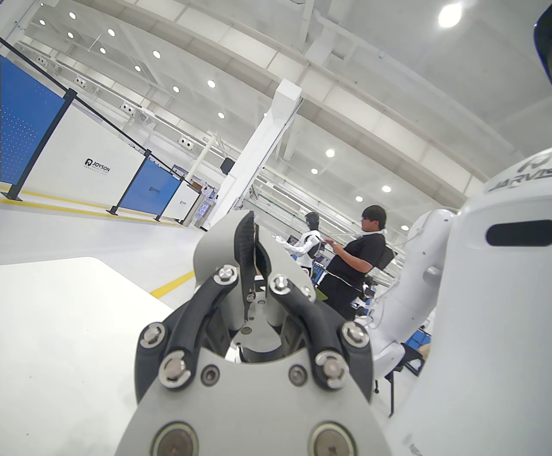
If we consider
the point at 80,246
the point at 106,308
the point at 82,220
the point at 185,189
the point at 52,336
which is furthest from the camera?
the point at 185,189

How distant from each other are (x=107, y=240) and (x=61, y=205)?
2.164 feet

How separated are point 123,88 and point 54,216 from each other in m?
6.233

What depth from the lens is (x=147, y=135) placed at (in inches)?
243.81

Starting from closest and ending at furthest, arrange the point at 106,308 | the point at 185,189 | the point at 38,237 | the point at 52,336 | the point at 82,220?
the point at 52,336 < the point at 106,308 < the point at 38,237 < the point at 82,220 < the point at 185,189

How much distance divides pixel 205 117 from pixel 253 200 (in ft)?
9.753

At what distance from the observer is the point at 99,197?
2.763 meters

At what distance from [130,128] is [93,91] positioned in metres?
1.491

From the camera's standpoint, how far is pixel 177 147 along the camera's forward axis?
249.27 inches

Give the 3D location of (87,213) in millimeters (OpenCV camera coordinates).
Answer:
(-2147, -211, 2454)

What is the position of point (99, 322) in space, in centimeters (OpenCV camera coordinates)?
(-35.0, 20.0, 42.8)

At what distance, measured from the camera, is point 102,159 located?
8.099ft

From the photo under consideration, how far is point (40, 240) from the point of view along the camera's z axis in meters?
1.480

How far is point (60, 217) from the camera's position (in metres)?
1.950

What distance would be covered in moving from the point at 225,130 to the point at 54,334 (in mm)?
6908

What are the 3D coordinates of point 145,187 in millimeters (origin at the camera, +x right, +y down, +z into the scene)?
(-2000, -752, 3529)

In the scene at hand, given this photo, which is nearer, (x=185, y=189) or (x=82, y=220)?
(x=82, y=220)

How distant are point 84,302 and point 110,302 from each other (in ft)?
0.197

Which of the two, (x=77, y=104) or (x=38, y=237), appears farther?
(x=77, y=104)

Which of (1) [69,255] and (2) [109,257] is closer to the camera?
(1) [69,255]

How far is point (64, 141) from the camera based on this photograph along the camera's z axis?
75.64 inches

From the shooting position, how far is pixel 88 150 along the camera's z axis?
7.299ft

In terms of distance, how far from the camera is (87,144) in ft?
7.113
